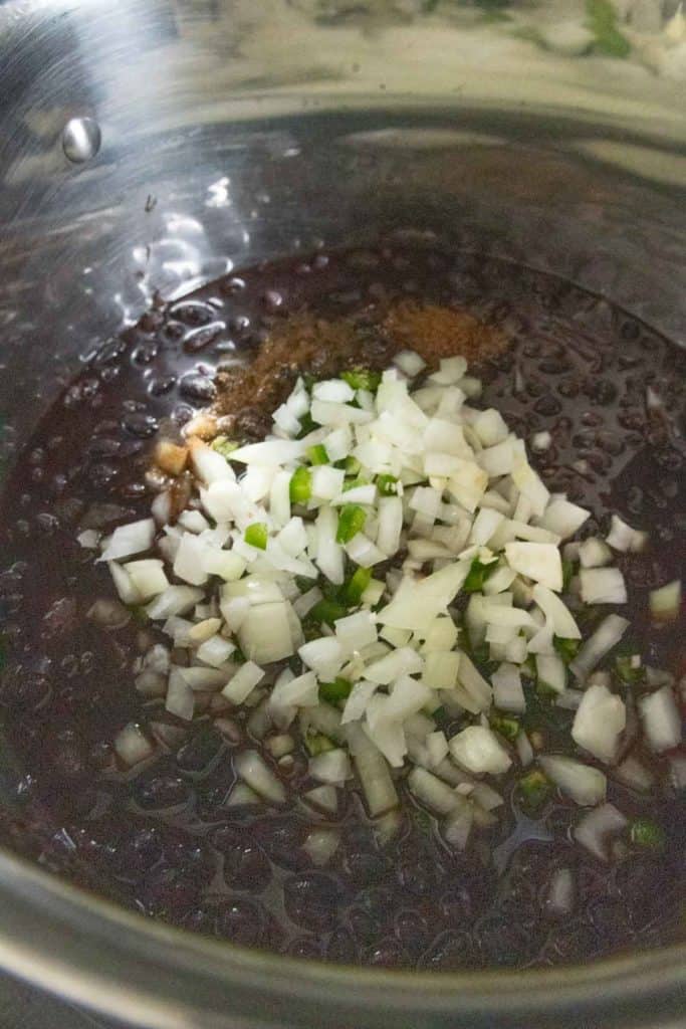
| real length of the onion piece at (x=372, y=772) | 0.025 metres |
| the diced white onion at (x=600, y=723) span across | 0.014 metres |
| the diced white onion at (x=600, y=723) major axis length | 0.019 metres |
